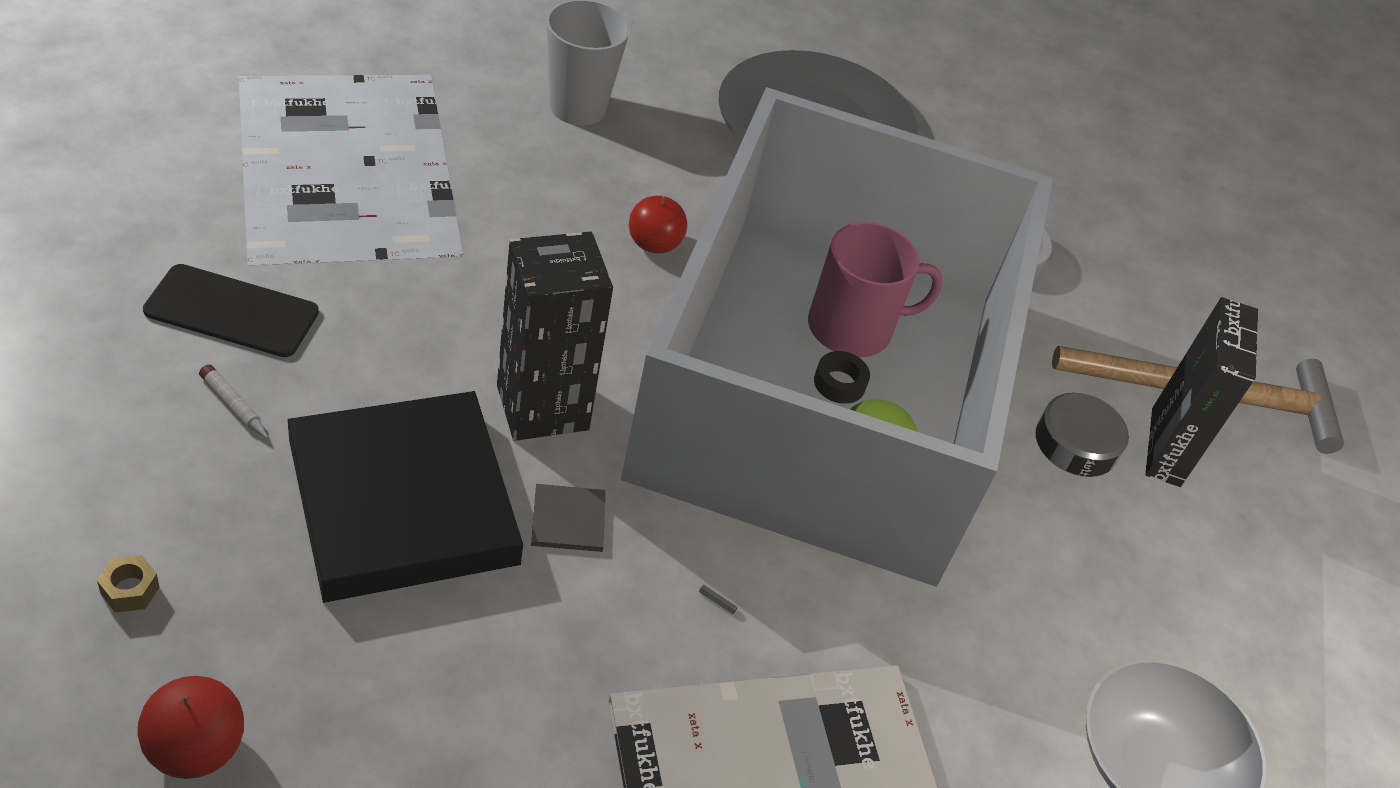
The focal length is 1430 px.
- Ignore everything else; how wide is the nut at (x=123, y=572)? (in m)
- Close to 0.04 m.
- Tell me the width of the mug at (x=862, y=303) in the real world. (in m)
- 0.13 m
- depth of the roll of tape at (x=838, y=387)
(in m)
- Its depth is about 1.39 m.
